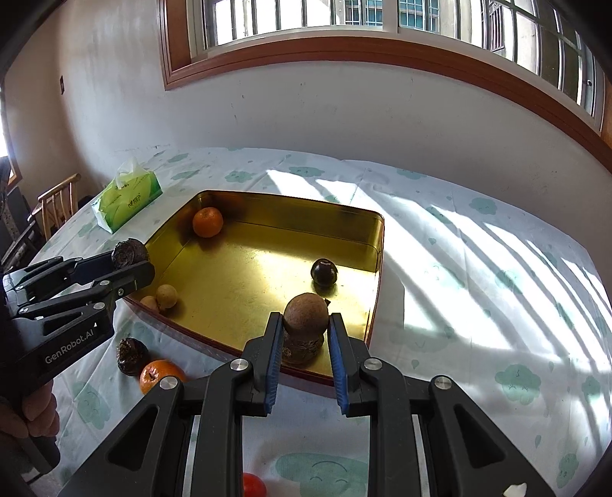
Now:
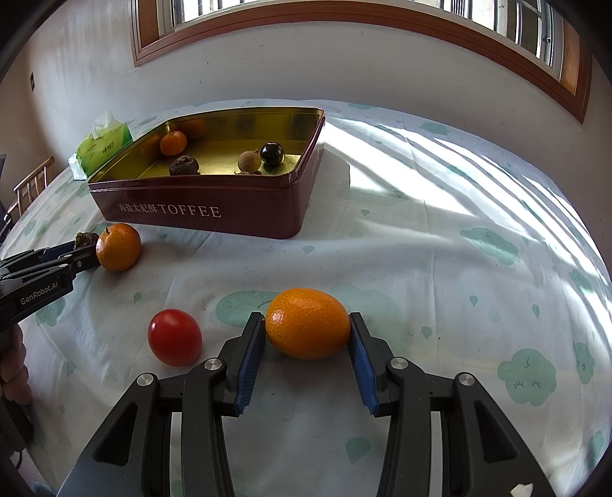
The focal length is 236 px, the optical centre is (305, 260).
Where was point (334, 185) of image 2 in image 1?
[388, 322]
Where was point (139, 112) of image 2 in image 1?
[171, 139]
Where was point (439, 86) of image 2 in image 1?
[487, 146]
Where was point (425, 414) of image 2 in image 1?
on the gripper
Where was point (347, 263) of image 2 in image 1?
hidden
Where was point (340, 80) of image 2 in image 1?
[385, 133]
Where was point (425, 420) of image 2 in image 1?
on the gripper
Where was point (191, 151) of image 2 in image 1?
[228, 234]
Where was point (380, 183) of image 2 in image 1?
[432, 317]
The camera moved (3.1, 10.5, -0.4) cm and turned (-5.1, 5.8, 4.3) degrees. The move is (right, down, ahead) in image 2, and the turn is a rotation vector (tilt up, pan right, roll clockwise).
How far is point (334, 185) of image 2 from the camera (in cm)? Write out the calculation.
Match in image 1: (388, 322)
Lens distortion: too large to triangulate
Estimated depth ≈ 21.7 cm
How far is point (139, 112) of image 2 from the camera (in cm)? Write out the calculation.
Match in image 1: (171, 139)
Lens distortion: too large to triangulate
Estimated depth ≈ 66.6 cm
